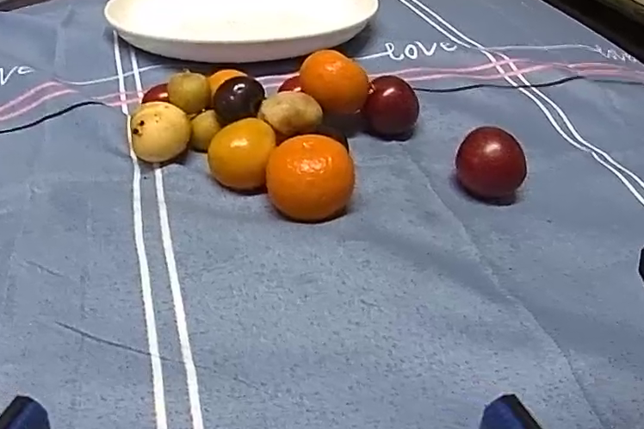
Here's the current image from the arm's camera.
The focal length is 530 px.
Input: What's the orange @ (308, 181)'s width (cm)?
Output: 4.4 centimetres
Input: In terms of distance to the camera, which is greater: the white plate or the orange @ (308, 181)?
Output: the white plate
